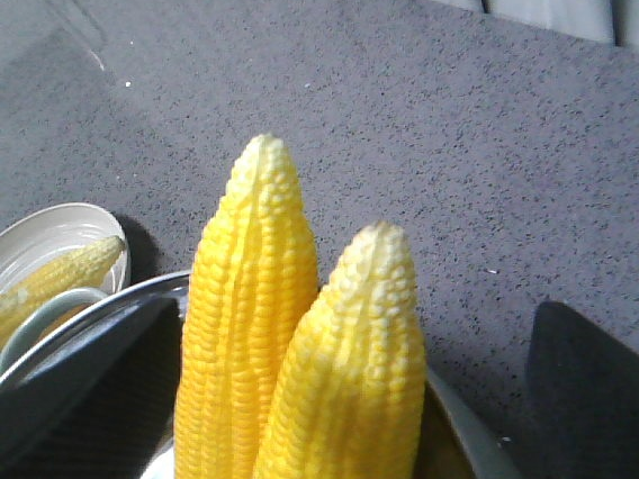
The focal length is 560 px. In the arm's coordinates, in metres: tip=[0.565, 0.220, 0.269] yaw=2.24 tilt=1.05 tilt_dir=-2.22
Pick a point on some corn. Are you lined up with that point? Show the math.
Corn: at (343, 424)
Spot straight below the gripper: (407, 387)
Error right in the picture ≈ -0.018 m
Error up in the picture ≈ -0.008 m
Picture right, in the arm's axes = (cos(yaw), sin(yaw)) = (cos(2.24), sin(2.24)) = (-0.620, 0.784)
Picture up, in the arm's axes = (-sin(yaw), cos(yaw)) = (-0.784, -0.620)
Move = error right * picture right + error up * picture up = -0.018 * (-0.620, 0.784) + (-0.008) * (-0.784, -0.620) = (0.017, -0.009) m
Target = tip + move = (0.565, 0.220) + (0.017, -0.009) = (0.582, 0.211) m
Length of the move = sqrt(0.017^2 + (-0.009)^2) = 0.019 m
Lined up (within 0.02 m)? 0.019 < 0.02, so yes
